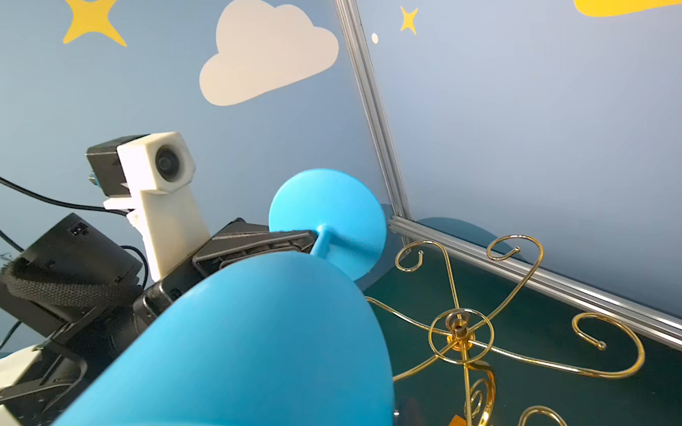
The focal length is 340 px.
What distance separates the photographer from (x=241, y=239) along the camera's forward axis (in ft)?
0.805

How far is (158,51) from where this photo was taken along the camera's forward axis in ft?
2.137

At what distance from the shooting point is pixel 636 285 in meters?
0.506

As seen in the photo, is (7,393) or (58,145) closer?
(7,393)

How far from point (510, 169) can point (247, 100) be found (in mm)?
539

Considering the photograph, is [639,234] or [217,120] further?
[217,120]

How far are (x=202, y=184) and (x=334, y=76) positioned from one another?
0.369 m

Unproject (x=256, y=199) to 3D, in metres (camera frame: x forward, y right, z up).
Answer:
(0.788, -0.179, 0.028)

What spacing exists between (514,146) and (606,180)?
15.9 cm

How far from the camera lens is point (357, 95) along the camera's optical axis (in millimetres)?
861

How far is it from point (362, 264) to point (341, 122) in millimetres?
667

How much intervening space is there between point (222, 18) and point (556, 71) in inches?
23.38

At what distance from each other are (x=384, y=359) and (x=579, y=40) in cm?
52.8

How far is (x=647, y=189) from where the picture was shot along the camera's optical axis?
43.5cm

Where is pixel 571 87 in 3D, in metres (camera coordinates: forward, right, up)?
(0.466, 0.337, 0.172)

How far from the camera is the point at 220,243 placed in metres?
0.251

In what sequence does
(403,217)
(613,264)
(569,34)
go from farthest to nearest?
(403,217)
(613,264)
(569,34)

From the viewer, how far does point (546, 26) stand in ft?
1.514

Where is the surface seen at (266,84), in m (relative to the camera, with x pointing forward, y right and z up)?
(0.751, -0.149, 0.251)

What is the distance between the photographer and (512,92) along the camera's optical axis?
0.548 m

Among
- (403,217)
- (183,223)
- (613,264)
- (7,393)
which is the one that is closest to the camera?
(183,223)

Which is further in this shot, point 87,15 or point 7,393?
point 87,15

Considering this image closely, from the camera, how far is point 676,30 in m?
0.347
